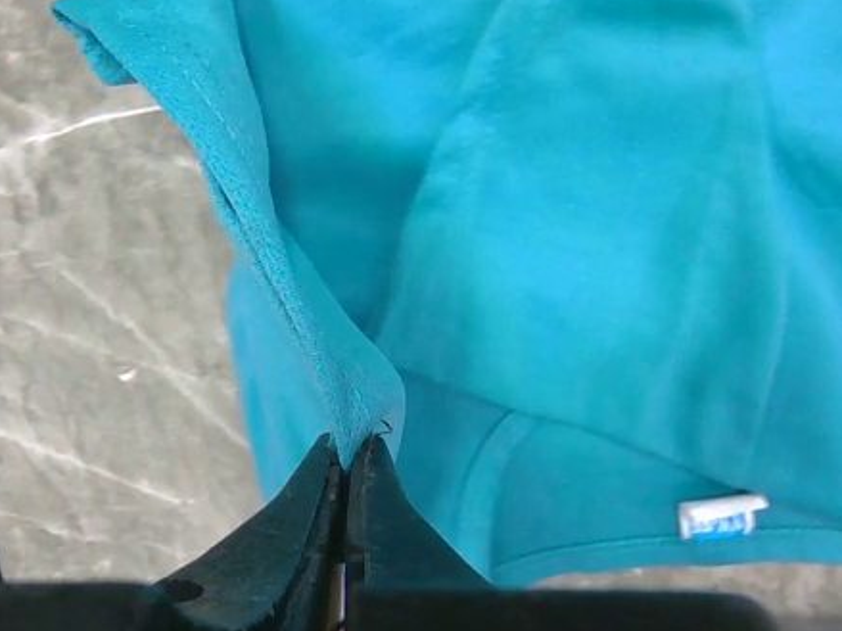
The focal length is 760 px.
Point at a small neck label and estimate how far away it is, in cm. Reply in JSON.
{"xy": [722, 514], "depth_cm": 26.3}
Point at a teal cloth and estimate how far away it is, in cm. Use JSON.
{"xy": [612, 190], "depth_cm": 23.0}
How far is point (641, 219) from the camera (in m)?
0.231
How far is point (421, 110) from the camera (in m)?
0.234
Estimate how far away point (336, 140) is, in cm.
24.0
